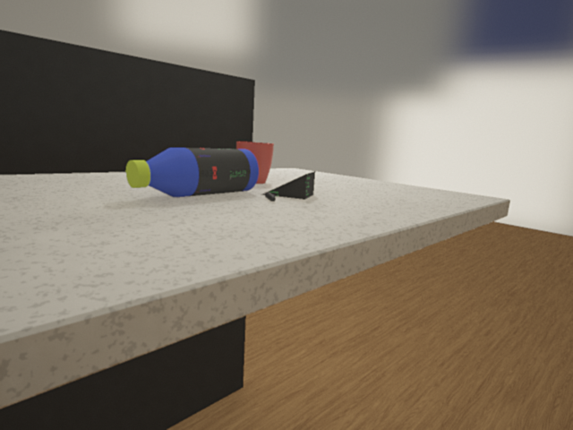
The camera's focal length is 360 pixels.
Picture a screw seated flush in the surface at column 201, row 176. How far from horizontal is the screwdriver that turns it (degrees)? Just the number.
2
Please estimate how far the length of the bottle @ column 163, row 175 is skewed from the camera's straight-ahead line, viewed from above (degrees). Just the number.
42
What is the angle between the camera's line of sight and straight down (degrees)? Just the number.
78
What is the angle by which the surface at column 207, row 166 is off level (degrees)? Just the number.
69
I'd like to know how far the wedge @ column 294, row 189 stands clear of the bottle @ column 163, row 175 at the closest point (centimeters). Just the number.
1.5
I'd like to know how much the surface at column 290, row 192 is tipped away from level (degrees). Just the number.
90
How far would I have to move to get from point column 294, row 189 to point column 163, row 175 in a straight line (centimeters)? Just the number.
16.4
